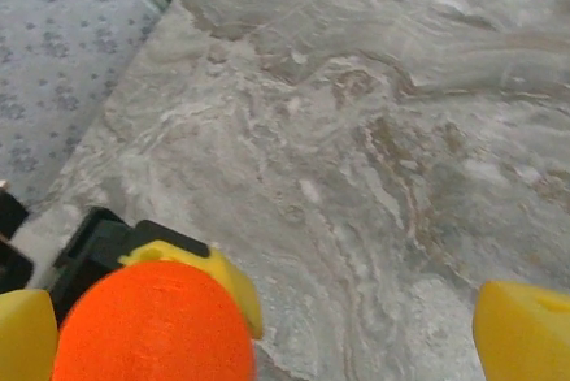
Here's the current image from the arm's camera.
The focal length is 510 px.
> how far sideways is the orange cap from the tool tip
In mm, please.
left: 27mm
> What is the projected distance from the fingertips to the orange cap along the approach direction (mm)?
roughly 20mm
> In the gripper's own frame, what's the up/down move from the current aim to the orange cap (mm)?
down: 33mm
